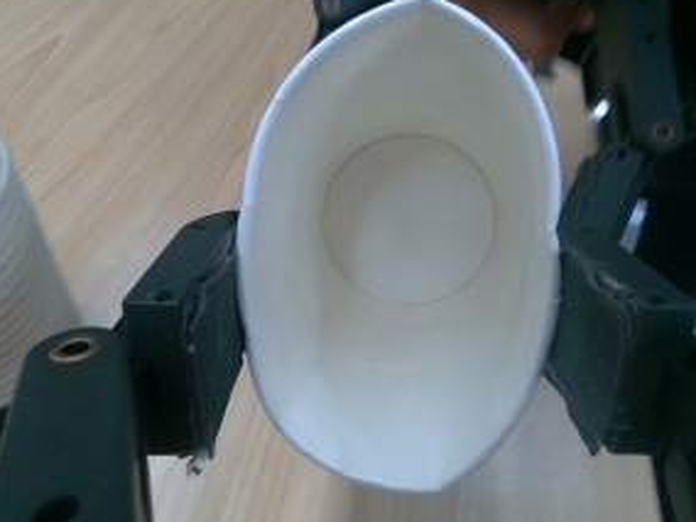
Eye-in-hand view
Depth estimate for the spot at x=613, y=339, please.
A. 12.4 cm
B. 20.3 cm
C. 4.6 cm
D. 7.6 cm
D
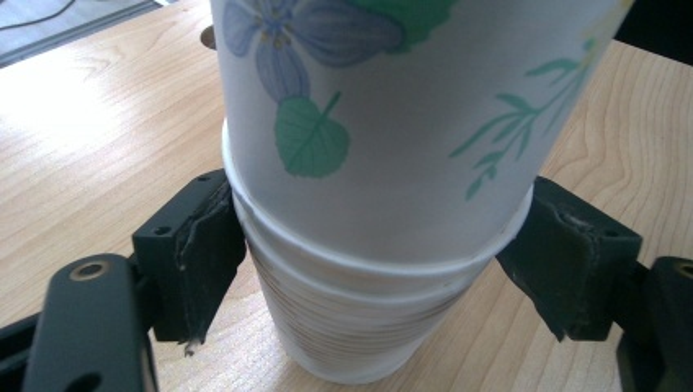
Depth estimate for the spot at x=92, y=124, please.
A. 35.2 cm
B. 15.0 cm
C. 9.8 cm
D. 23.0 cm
D
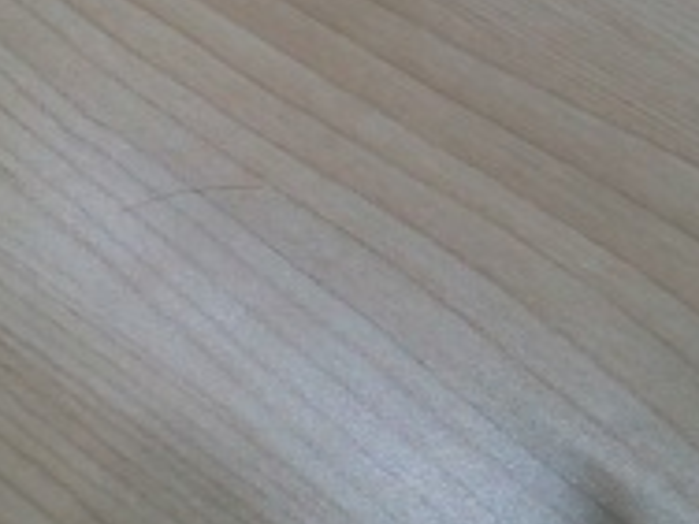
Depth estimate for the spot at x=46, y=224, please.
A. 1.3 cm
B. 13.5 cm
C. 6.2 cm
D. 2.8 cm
B
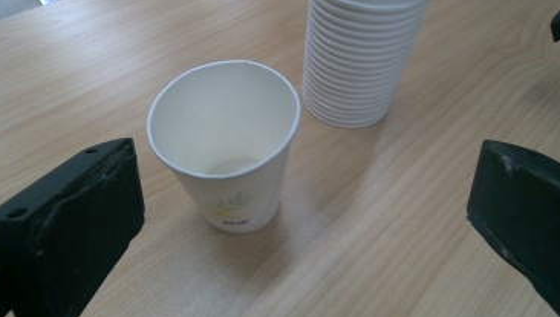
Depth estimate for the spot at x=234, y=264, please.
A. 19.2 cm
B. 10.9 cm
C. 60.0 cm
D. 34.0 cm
A
